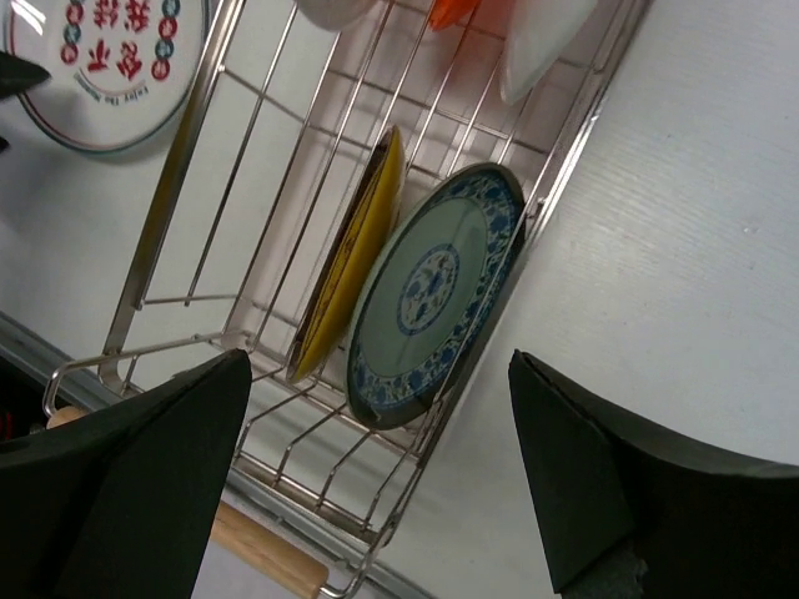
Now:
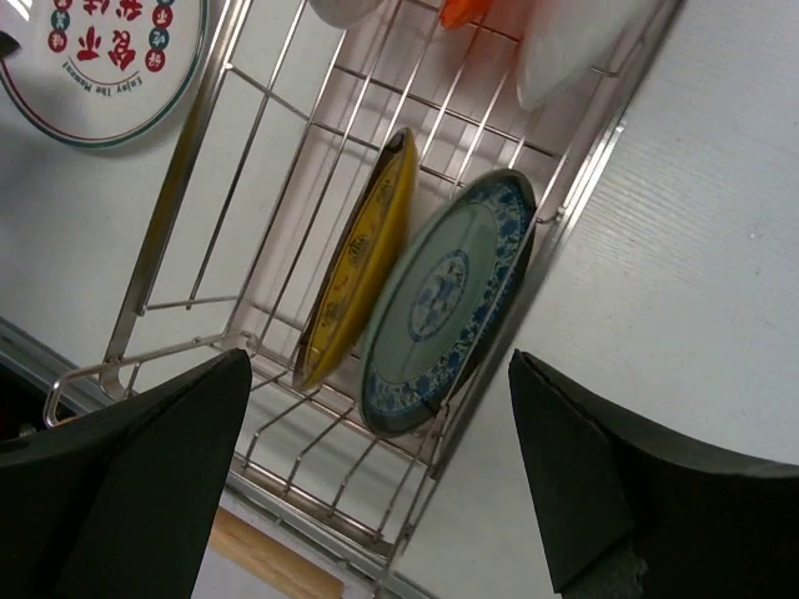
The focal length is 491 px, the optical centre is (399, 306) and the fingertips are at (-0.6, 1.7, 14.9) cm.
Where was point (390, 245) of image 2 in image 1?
[375, 238]
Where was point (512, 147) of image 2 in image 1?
[502, 145]
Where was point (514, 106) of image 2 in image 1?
[502, 104]
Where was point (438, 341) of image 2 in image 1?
[432, 336]
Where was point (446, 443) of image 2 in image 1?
[431, 434]
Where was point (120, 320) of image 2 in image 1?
[118, 313]
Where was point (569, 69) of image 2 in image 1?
[541, 60]
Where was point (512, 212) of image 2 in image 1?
[501, 208]
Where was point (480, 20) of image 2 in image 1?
[467, 22]
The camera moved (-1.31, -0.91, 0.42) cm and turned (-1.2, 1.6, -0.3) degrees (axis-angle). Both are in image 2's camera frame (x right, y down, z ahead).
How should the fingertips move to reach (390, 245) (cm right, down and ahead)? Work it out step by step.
Match in image 1: (375, 238)
Lens distortion: small
With the camera's turn undone = (375, 238) rotated by (1.2, -1.6, 0.3) degrees = (362, 227)
Disparity in x = 362 - 390 = -28 px
Pixels from centre = 362 - 399 = -37 px
Depth = (focal length × move right - pixels from centre × move ahead) / disparity = (491 × (-1.31) - (-37) × 0.42) / (-28) = (-643.21 - (-15.54)) / (-28) = -627.67 / (-28) = 22.4 cm
Right of the camera = (x - centre x) × depth / focal length = (390 - 399) × 22.4 / 491 = -0.4 cm
Down from the camera = (y - centre y) × depth / focal length = (245 - 306) × 22.4 / 491 = -2.8 cm
Offset = (right, down, depth) - fingertips = (-0.4, -2.8, 22.4) - (-0.6, 1.7, 14.9) = (0.2, -4.5, 7.5) cm
Is that point where the fingertips would close? no
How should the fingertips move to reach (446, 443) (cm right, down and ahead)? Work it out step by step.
Match in image 1: (431, 434)
Lens distortion: small
With the camera's turn undone = (431, 434) rotated by (1.2, -1.6, 0.3) degrees = (416, 423)
Disparity in x = 416 - 446 = -30 px
Pixels from centre = 416 - 399 = 17 px
Depth = (focal length × move right - pixels from centre × move ahead) / disparity = (491 × (-1.31) - 17 × 0.42) / (-30) = (-643.21 - 7.14) / (-30) = -650.35 / (-30) = 21.7 cm
Right of the camera = (x - centre x) × depth / focal length = (446 - 399) × 21.7 / 491 = 2.1 cm
Down from the camera = (y - centre y) × depth / focal length = (443 - 306) × 21.7 / 491 = 6.1 cm
Offset = (right, down, depth) - fingertips = (2.1, 6.1, 21.7) - (-0.6, 1.7, 14.9) = (2.7, 4.4, 6.8) cm
Is that point where the fingertips would close? no
